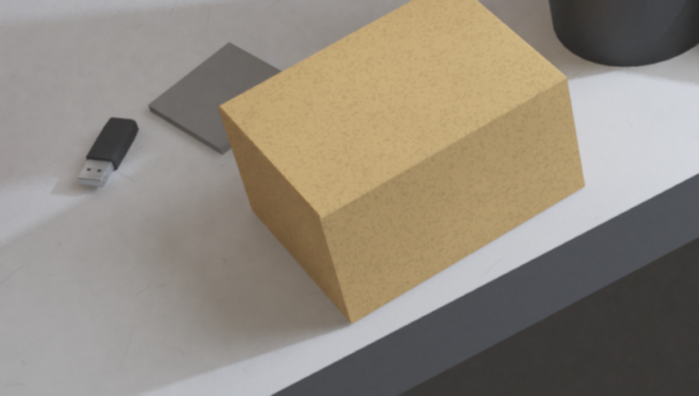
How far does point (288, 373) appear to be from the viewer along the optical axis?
800mm

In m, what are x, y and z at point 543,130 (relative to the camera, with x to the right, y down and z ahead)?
(0.077, -0.027, 0.807)

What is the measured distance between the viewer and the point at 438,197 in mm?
796

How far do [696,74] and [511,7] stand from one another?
0.100m

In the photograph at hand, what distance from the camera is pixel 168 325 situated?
2.729 feet

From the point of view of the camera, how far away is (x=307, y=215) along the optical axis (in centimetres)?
78.3

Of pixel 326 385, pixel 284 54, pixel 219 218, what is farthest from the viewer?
pixel 284 54

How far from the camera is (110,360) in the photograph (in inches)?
32.46

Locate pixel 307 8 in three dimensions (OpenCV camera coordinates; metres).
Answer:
(-0.020, -0.090, 0.960)

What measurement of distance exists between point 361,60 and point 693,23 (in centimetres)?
15.4

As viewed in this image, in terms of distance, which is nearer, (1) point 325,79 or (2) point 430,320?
(2) point 430,320

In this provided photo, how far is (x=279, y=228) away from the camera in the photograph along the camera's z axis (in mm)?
839

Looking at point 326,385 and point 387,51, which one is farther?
point 387,51

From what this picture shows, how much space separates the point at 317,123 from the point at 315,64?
0.036 meters

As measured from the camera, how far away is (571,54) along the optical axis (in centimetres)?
90.0

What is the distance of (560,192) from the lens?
0.833 meters

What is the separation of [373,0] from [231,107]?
155 millimetres
